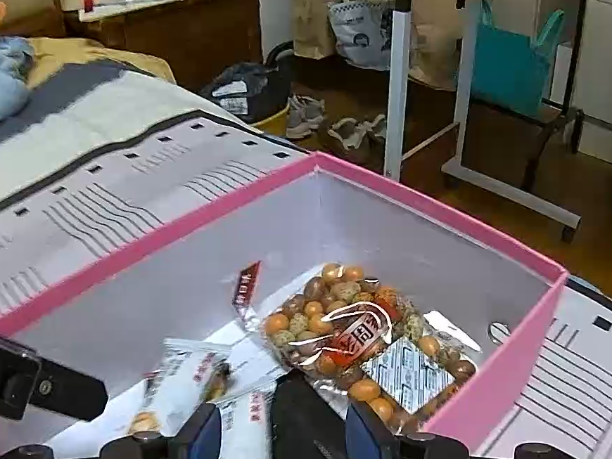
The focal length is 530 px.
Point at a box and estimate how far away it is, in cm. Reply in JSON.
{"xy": [318, 208], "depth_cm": 39.7}
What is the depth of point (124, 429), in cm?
33.5
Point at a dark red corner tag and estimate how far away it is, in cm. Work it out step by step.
Location: (247, 278)
Edge pixels: (244, 327), (247, 266)
Size in the image = sqrt((247 - 244)^2 + (327 - 266)^2) = 61 px
Actual size: about 4.6 cm
Distance = focal length * actual size / size in the image = 530 * 4.6 / 61 = 40.0 cm
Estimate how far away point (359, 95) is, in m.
1.636
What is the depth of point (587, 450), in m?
0.291
